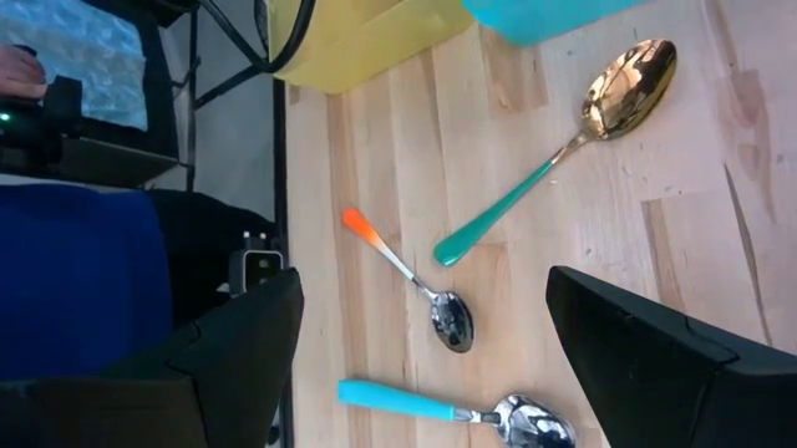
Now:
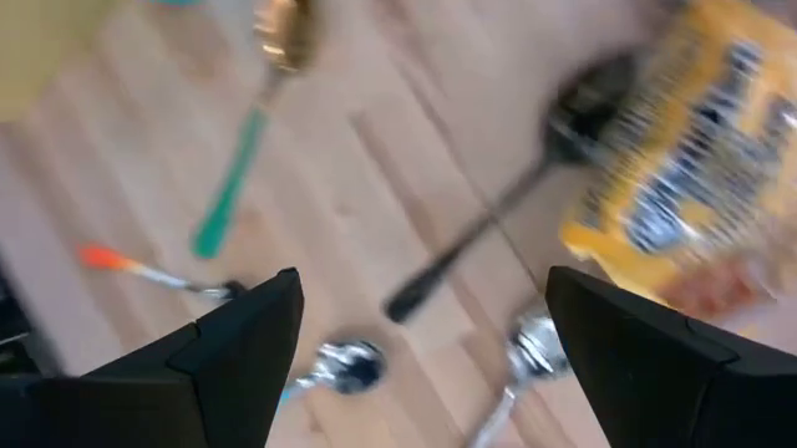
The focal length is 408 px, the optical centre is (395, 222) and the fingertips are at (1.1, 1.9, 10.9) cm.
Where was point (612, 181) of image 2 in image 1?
out of view
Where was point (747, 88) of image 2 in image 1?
out of view
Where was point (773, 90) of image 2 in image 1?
out of view
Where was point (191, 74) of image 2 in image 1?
[497, 104]
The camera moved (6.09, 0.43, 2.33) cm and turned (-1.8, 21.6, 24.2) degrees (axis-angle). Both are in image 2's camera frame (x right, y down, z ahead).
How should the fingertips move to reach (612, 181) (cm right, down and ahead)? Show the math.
Same point in image 1: out of view, so can't triangulate
Depth by eye ≈ 17.8 cm
Right of the camera = (x - centre x) × depth / focal length = (612 - 395) × 17.8 / 408 = 9.5 cm
Down from the camera = (y - centre y) × depth / focal length = (181 - 222) × 17.8 / 408 = -1.8 cm
From the fingertips = (right, down, depth) - fingertips = (9.5, -1.8, 17.8) - (1.1, 1.9, 10.9) = (8.4, -3.7, 6.9) cm
Between the fingers? no
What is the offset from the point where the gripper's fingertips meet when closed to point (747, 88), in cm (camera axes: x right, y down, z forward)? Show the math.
Same point in image 1: out of view, so can't triangulate
Depth by eye ≈ 15.6 cm
Right of the camera ≈ 13.7 cm
Down from the camera ≈ -5.2 cm
From the fingertips = (right, down, depth) - fingertips = (13.7, -5.2, 15.6) - (1.1, 1.9, 10.9) = (12.6, -7.1, 4.7) cm
Between the fingers? no
